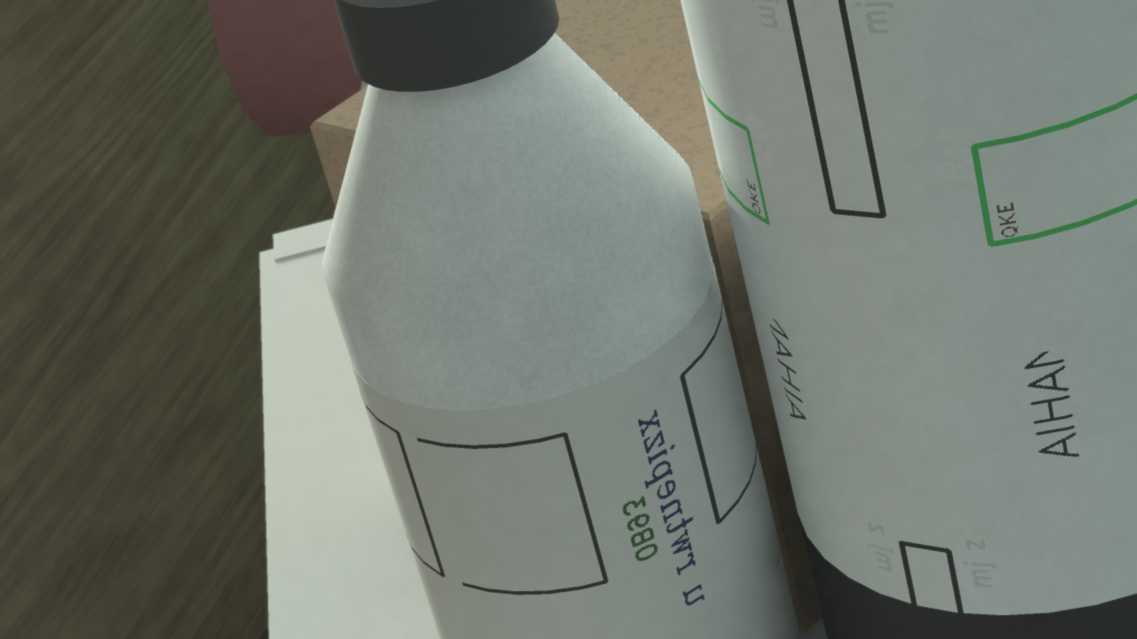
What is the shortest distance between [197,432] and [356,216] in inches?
35.85

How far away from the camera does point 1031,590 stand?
0.381 m

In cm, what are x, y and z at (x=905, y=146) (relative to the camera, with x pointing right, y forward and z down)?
(4.4, 34.6, -2.2)

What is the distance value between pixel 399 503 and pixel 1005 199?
0.111m

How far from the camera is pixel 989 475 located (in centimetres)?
37.2

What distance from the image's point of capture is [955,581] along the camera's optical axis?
38.4cm

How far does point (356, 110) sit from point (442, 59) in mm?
111

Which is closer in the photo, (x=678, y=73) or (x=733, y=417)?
(x=733, y=417)

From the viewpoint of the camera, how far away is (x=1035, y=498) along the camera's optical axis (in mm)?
373

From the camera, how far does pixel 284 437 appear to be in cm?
54.8

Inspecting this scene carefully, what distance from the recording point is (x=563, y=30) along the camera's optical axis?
48.3 cm

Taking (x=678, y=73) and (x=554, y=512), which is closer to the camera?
(x=554, y=512)

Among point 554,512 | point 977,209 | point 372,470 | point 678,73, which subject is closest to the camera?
point 977,209

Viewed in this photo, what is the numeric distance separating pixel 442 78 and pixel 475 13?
0.010 m

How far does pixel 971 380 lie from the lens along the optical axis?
36.4 centimetres

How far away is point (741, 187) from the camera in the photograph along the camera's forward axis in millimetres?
373

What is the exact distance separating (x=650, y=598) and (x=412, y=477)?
4.0 cm

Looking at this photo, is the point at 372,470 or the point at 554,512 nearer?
the point at 554,512

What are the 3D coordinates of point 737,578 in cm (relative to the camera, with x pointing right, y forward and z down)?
(2.6, 40.7, 3.9)

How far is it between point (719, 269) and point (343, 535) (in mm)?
126

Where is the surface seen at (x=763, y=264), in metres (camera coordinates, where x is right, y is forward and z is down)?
(0.027, 0.377, -0.008)

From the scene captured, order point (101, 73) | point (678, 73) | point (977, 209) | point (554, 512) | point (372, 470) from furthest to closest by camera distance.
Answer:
point (101, 73) > point (372, 470) > point (678, 73) > point (554, 512) > point (977, 209)

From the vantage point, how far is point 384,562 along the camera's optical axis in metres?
0.502
